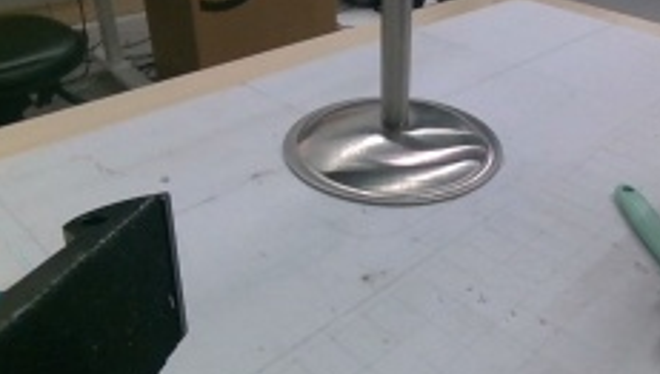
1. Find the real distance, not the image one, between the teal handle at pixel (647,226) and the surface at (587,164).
about 8.3 cm
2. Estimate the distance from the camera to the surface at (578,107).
about 49.0 cm
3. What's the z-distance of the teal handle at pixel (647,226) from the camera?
about 33.8 cm
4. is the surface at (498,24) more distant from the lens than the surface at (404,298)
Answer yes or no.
yes
